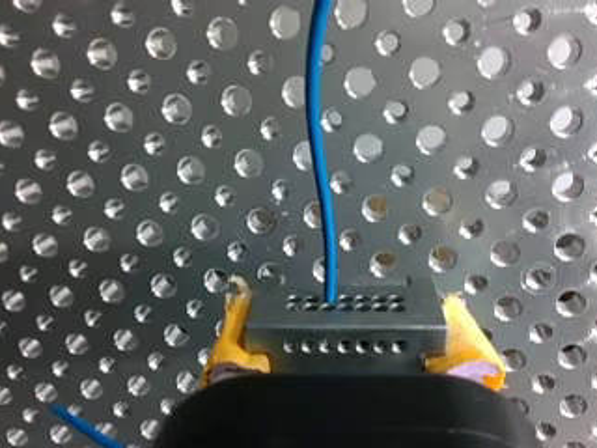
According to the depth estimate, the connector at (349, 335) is 11.3 cm from the camera.
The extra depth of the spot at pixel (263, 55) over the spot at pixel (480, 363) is 6.9 cm.
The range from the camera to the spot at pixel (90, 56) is 18.7 cm.
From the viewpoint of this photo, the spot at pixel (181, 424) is 8.3 cm away.
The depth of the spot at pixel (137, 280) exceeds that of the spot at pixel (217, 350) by 9.0 cm.
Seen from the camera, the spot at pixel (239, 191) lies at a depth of 19.2 cm.
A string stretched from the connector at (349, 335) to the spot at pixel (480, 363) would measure 2.7 cm.
